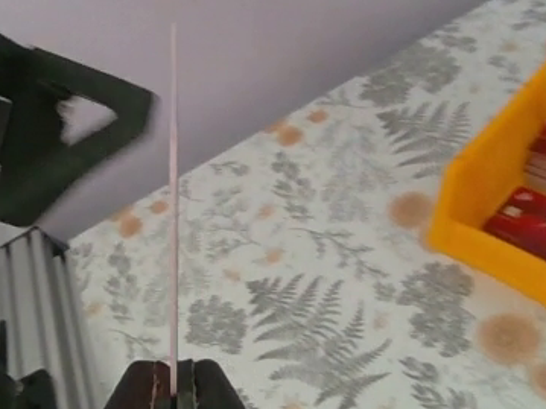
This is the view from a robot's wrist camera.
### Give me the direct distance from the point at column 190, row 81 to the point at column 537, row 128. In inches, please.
roughly 13.8 inches

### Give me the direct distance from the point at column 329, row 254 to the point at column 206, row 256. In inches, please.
roughly 5.0 inches

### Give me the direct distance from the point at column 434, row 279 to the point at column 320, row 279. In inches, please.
roughly 3.8 inches

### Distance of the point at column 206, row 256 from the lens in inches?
roughly 26.0 inches

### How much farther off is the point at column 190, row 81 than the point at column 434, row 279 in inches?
roughly 6.3 inches

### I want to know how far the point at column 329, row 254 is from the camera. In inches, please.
roughly 24.1 inches

